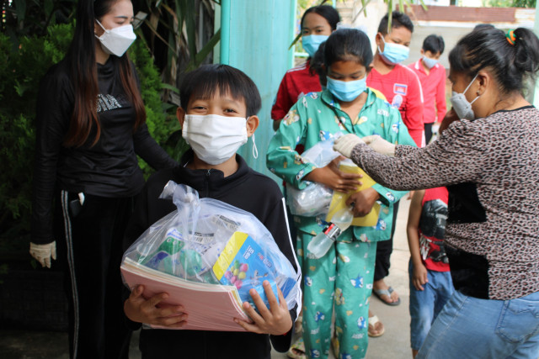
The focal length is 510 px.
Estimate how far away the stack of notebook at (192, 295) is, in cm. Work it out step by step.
Opposite edges: (125, 283), (247, 316)
Actual size ≈ 29.7 cm
Size in pixels = √((247 - 125)² + (316 - 283)²) = 126 px
Depth = focal length · actual size / size in pixels = 510 · 29.7 / 126 = 120.2 cm
